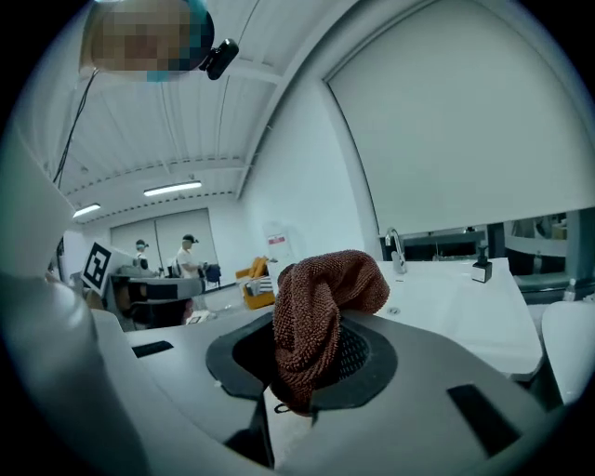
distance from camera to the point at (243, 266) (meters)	4.14
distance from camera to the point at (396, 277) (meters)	0.61
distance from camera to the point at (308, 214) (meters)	1.43
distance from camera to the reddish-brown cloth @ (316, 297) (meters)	0.08
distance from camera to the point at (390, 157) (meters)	0.80
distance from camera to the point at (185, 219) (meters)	3.57
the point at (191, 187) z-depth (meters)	2.39
